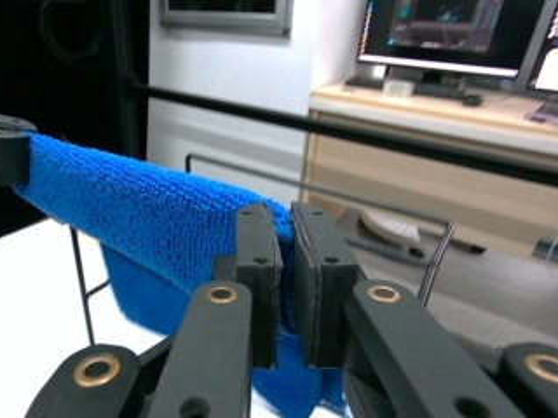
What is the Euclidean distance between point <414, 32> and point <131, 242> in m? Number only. 1.71
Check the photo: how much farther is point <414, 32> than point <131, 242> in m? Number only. 1.43
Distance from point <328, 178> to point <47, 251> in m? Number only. 1.13
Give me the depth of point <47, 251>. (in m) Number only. 0.59
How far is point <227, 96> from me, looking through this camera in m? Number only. 1.58
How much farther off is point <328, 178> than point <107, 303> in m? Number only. 1.05
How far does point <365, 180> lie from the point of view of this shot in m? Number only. 1.47
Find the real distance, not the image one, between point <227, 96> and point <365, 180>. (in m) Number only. 0.66
